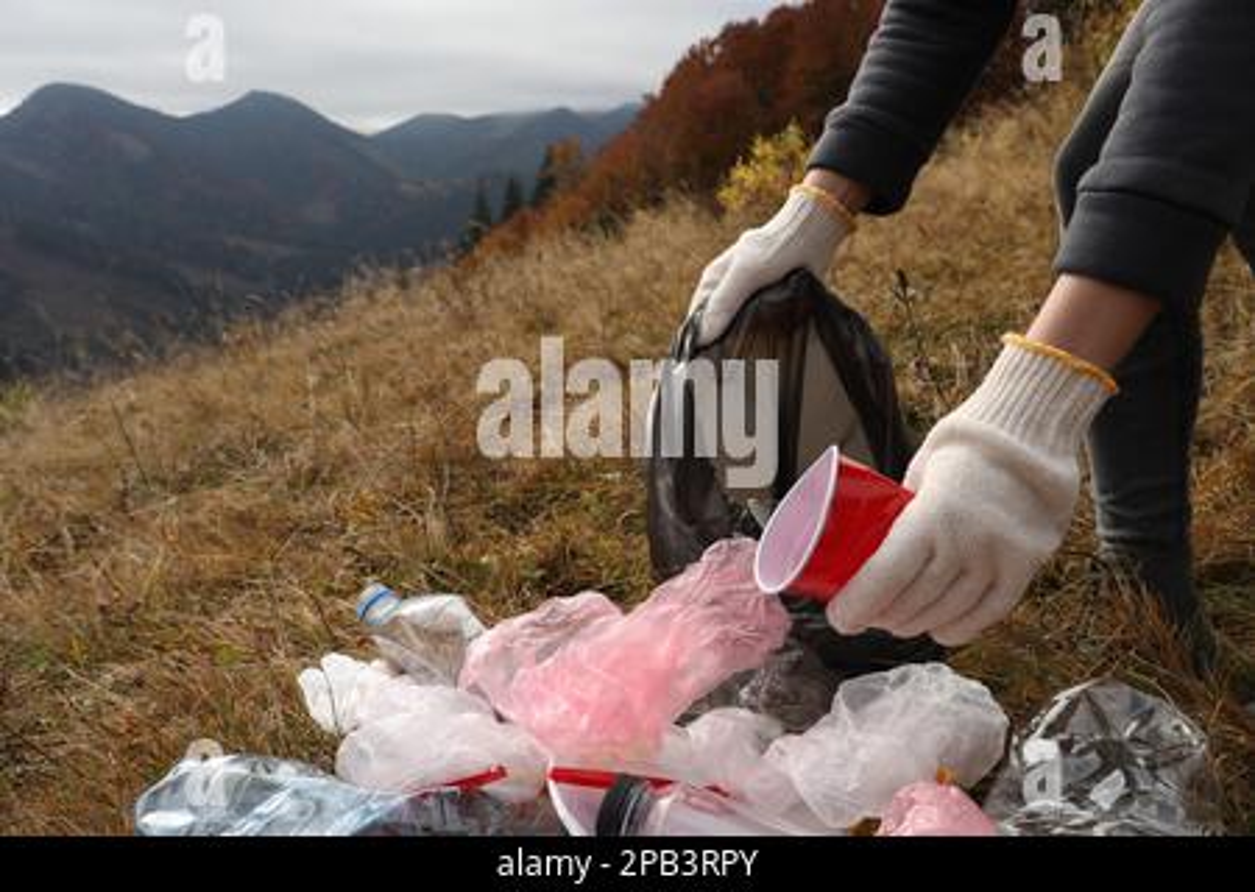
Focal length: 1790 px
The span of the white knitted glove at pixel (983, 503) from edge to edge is 0.10 metres.
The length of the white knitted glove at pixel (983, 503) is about 0.20 metres.
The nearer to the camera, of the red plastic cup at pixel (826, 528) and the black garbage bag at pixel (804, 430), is the red plastic cup.
